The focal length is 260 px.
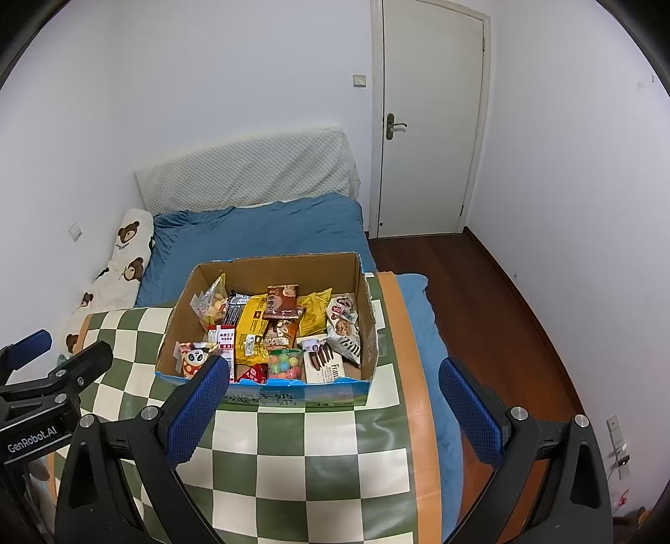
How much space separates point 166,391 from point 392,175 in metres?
1.82

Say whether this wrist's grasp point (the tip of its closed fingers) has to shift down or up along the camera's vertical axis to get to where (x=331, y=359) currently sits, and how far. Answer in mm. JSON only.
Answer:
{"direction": "down", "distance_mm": 87}

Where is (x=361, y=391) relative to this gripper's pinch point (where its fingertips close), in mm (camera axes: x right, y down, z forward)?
(36, 110, 197)

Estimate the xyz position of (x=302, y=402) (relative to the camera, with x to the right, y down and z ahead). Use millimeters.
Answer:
(-46, 178, 355)

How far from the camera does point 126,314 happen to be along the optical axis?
48.2 centimetres

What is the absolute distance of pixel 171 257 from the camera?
1.24 metres

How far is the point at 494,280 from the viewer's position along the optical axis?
1680 millimetres

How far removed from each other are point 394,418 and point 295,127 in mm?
1633

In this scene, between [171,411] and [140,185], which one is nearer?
[171,411]

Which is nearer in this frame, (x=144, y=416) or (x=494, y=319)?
(x=144, y=416)

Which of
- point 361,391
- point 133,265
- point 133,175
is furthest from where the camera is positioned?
point 133,175

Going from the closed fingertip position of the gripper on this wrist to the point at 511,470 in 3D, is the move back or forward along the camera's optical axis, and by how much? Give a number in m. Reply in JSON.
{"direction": "back", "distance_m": 0.087}

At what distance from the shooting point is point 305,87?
1.23 m

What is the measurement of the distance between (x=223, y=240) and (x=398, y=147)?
1.29 meters

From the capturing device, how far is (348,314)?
1.547 ft

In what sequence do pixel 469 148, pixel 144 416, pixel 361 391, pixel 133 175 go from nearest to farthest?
pixel 144 416 < pixel 361 391 < pixel 133 175 < pixel 469 148

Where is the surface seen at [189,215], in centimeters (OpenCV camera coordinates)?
(-96.9, -45.6, 150.4)

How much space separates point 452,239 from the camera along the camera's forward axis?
205.2 cm

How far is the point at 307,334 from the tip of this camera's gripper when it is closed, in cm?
34.4

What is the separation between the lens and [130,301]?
3.207ft

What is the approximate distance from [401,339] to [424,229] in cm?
186.5

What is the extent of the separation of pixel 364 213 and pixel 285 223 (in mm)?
761

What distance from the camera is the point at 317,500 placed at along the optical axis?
0.890 feet

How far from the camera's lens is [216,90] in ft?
3.73

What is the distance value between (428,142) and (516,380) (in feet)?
5.40

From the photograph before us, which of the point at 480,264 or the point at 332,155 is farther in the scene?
the point at 480,264

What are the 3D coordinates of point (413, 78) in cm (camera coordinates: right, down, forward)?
(51.5, -131.6, 121.8)
